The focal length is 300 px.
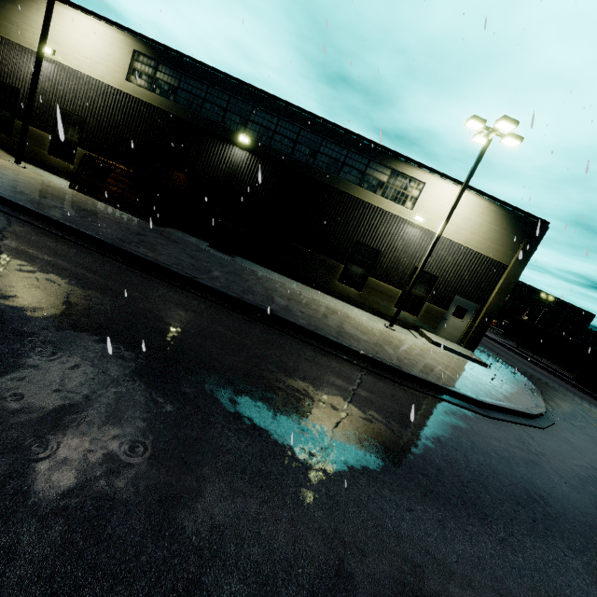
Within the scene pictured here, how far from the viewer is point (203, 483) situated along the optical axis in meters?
2.99

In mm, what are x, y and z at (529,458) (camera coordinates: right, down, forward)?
(5644, 3911, 7297)

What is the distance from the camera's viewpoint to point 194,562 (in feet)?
7.66

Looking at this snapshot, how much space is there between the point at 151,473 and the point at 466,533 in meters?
4.05

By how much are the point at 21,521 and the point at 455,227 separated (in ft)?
58.4

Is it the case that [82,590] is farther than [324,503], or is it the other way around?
[324,503]

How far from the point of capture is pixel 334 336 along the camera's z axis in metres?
8.89

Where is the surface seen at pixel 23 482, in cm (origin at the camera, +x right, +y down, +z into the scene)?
(-217, 146, 236)

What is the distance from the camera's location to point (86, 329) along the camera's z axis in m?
4.55

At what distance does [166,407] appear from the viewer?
148 inches

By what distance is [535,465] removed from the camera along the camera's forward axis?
23.1 feet

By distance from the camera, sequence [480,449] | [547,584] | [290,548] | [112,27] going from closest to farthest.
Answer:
[290,548] < [547,584] < [480,449] < [112,27]

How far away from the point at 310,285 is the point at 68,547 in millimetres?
14974

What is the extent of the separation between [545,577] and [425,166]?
15523mm

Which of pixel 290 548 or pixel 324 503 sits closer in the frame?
pixel 290 548

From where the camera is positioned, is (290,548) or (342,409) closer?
(290,548)

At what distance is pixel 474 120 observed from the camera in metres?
12.8

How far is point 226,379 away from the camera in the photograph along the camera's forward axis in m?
4.87

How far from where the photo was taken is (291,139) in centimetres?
1537

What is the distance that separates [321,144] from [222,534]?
1630 centimetres

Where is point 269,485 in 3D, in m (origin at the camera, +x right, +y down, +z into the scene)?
(-0.33, 2.07, 3.30)

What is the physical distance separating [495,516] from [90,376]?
6.12 m

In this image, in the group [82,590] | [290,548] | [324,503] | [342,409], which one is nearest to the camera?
[82,590]
